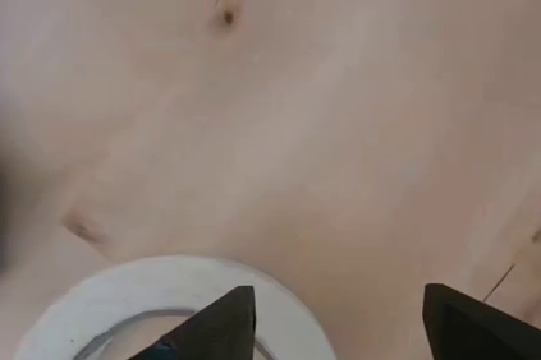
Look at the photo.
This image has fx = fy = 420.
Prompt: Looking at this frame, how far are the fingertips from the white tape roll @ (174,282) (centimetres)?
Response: approx. 6.4 centimetres

